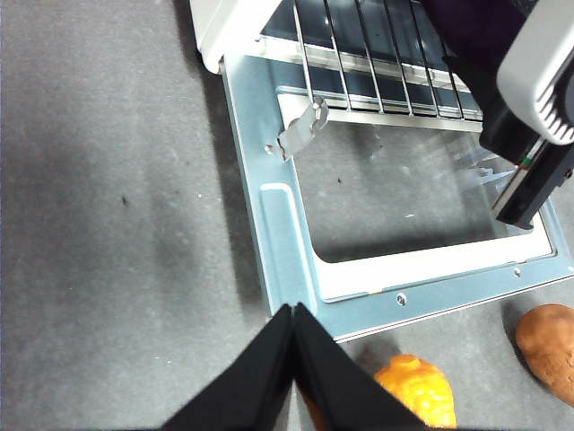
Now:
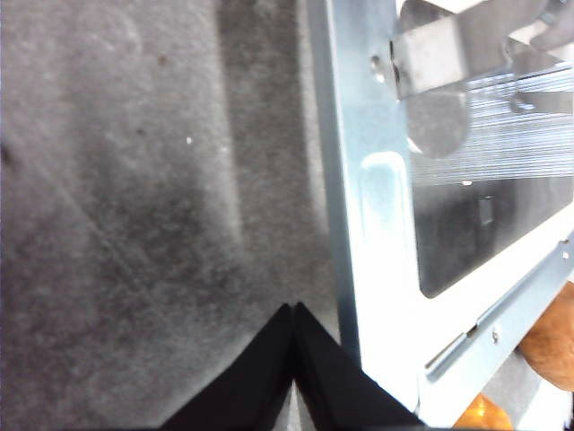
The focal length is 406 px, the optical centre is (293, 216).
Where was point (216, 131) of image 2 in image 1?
[214, 191]
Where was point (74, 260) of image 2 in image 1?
[147, 242]
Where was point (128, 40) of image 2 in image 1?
[172, 157]
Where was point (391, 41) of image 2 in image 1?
[278, 138]
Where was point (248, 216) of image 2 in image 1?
[234, 232]
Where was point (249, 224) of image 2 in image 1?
[234, 237]
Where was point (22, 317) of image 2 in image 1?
[126, 261]
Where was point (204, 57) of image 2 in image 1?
[208, 161]
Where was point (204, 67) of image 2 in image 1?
[208, 164]
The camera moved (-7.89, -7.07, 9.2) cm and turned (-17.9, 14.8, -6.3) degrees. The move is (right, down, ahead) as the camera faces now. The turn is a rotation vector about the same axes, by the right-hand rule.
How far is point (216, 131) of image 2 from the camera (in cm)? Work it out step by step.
Match in image 1: (214, 191)
Lens distortion: small
Without the rotation = (214, 191) rotated by (17.9, -14.8, 6.3) degrees = (96, 30)
Disparity in x = 96 - 216 = -120 px
Pixels from centre = 96 - 293 = -197 px
Depth = (focal length * move right - pixels from centre * move ahead) / disparity = (406 * (-7.89) - (-197) * 9.2) / (-120) = (-3203.34 - (-1812.4)) / (-120) = -1390.94 / (-120) = 11.6 cm
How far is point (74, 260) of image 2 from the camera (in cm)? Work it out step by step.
Match in image 1: (147, 242)
Lens distortion: small
Without the rotation = (147, 242) rotated by (17.9, -14.8, 6.3) degrees = (9, 80)
Disparity in y = 80 - 260 = -180 px
Pixels from centre = 80 - 216 = -136 px
Depth = (focal length * move down - pixels from centre * move ahead) / disparity = (406 * (-7.07) - (-136) * 9.2) / (-180) = (-2870.42 - (-1251.2)) / (-180) = -1619.22 / (-180) = 9.0 cm
